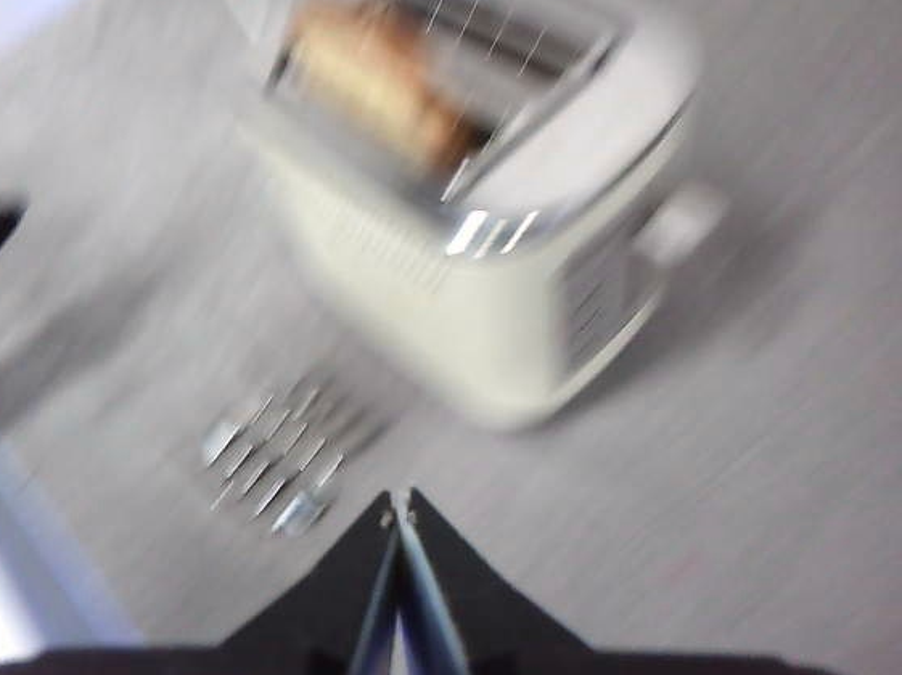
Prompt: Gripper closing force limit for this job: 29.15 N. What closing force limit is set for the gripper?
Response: 29.15 N

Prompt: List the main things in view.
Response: Toaster, bread, small shiny metallic object, gripper, grey surface

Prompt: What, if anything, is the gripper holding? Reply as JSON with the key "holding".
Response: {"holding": null}

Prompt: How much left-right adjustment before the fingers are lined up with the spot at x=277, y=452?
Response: left 3.4 inches

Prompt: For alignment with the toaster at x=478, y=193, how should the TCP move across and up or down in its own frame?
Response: right 1.4 inches / up 1.0 inches

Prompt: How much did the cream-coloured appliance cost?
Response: The photo doesn't show its price, so I can't tell.

